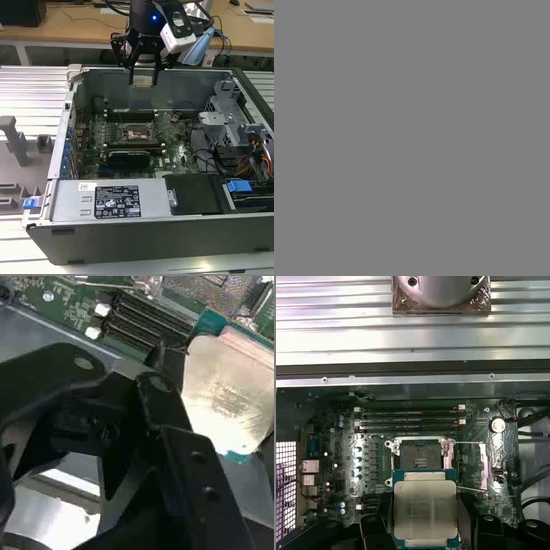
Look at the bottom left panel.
In camera coordinates, the spot at pixel <112, 389> has a depth of four inches.
Measured from the camera, the spot at pixel <265, 361> is five inches away.
Comparing how far the spot at pixel <75, 491> and the spot at pixel <173, 356> are from the camera, the farther is the spot at pixel <75, 491>.
Out of the spot at pixel <165, 530> and the spot at pixel <83, 461>, the one further from the camera is the spot at pixel <83, 461>.
From the look of it, the spot at pixel <38, 381> is four inches from the camera.
The spot at pixel <83, 461> lies at a distance from the spot at pixel <112, 389> of about five inches.
Between the spot at pixel <38, 381> and the spot at pixel <265, 361>, the distance is three inches.
The direct distance between the spot at pixel <75, 491> and the spot at pixel <173, 356> works out to five inches.
